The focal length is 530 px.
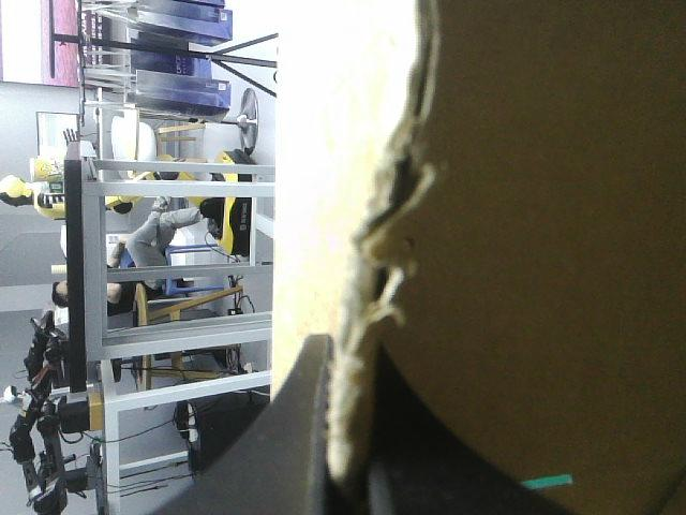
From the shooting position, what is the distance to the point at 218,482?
6.5 cm

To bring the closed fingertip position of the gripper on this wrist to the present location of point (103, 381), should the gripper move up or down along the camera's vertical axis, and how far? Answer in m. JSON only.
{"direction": "down", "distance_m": 0.651}

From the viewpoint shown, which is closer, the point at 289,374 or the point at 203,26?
the point at 289,374

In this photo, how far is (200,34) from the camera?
3108 mm

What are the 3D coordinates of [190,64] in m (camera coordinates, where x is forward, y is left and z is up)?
(3.175, 0.885, 0.992)

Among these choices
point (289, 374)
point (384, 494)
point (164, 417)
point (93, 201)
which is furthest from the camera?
point (164, 417)

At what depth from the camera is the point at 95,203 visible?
220.9 cm

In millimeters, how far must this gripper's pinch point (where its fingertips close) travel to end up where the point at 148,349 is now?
2423

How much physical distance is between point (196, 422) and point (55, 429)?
0.64 meters

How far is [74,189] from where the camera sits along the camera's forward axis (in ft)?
6.91

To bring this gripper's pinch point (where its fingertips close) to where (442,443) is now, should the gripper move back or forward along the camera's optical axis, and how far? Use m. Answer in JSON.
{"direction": "back", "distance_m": 0.047}

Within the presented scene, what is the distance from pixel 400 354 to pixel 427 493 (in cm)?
3.8

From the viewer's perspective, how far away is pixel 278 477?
0.07m

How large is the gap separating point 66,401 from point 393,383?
104.53 inches

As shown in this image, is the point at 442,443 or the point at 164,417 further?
the point at 164,417

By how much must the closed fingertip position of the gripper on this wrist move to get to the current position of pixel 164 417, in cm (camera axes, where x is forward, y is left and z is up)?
(289.8, 98.6, -102.4)

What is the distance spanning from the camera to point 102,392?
2.40 m

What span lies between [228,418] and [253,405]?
14.5cm

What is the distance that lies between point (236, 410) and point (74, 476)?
82.4 centimetres

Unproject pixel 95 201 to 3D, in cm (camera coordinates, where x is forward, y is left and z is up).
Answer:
(220.8, 100.4, 12.5)

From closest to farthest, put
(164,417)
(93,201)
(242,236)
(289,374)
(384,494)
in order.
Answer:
(384,494) < (289,374) < (93,201) < (164,417) < (242,236)

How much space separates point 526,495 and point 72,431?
2749 millimetres

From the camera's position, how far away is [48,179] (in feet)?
12.80

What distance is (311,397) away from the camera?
8.7cm

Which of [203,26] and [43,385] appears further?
[203,26]

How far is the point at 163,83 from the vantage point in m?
2.99

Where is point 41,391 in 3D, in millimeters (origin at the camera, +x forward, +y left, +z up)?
(2319, 1288, -692)
